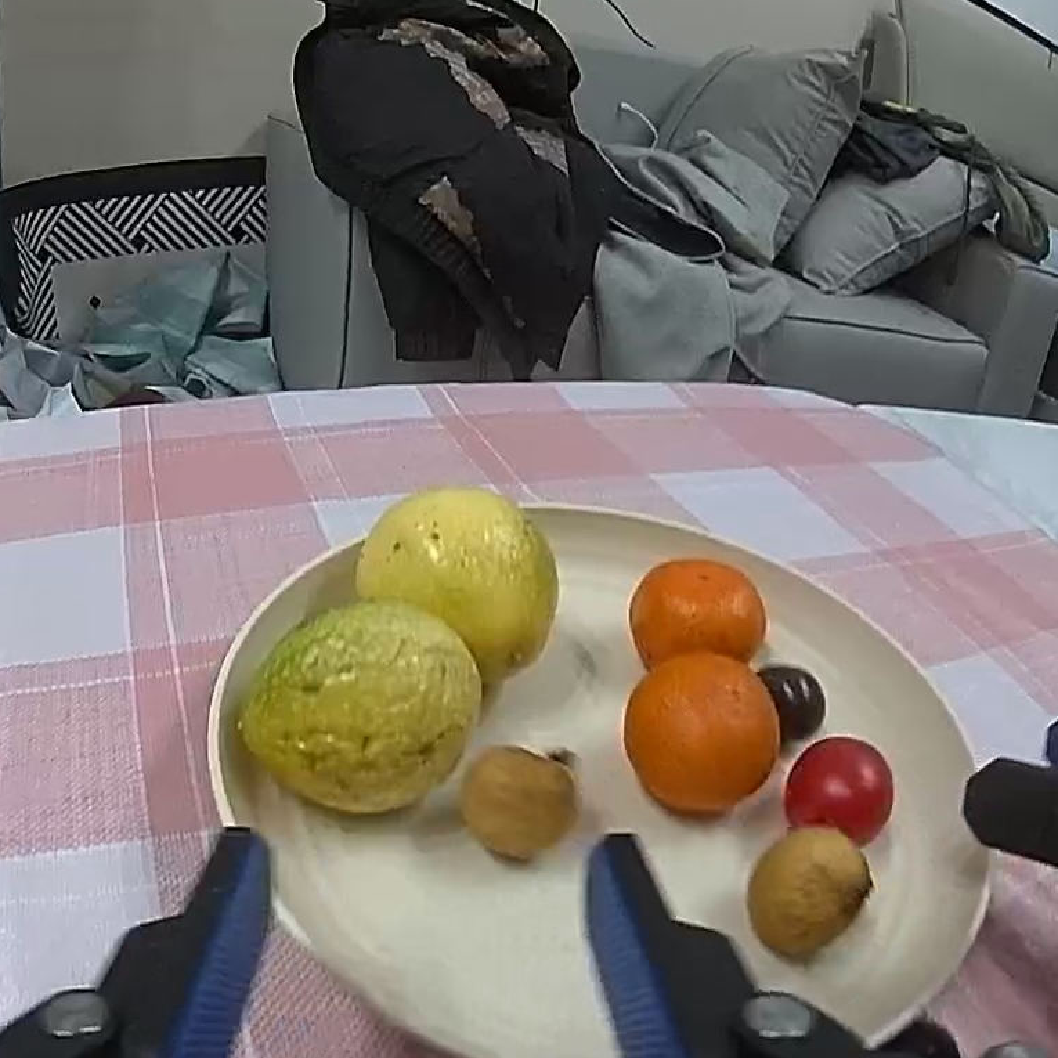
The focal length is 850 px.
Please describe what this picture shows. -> The picture shows gripper fingers in front of a cream plate of assorted fruit on a checked tablecloth, with a grey sofa holding cushions and clothing in the background.
I'd like to know the width of the small brown fruit seen at (516, 804). -> 2.7 cm.
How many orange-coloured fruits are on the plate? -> There are two orange-coloured fruits on the plate.
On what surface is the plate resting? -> The plate is resting on a table covered with a pink and white checked cloth.
